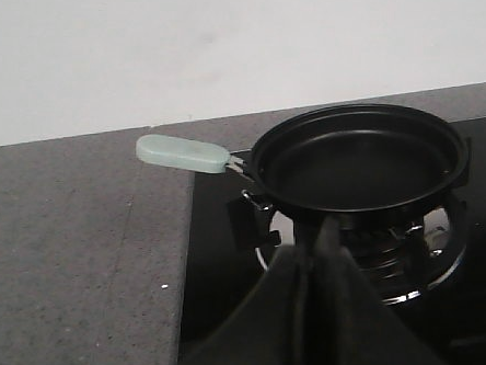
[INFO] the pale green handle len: 2.5 inches
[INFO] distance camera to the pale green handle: 14.8 inches
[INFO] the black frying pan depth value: 17.4 inches
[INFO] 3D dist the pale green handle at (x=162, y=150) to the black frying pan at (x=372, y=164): 6.6 inches
